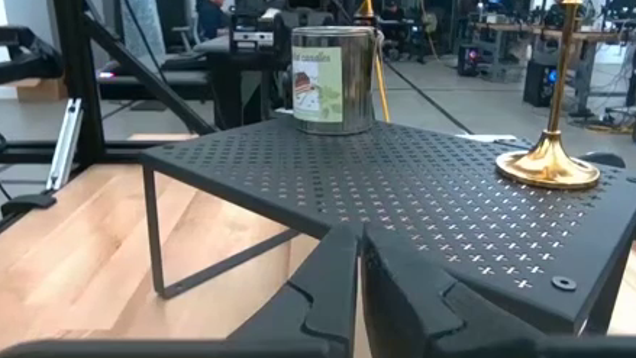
1. Quick sanity check: is the tray at x=436, y=202 closer than 40 cm to the end effector tips? Write 1 for yes and 0 for no.
1
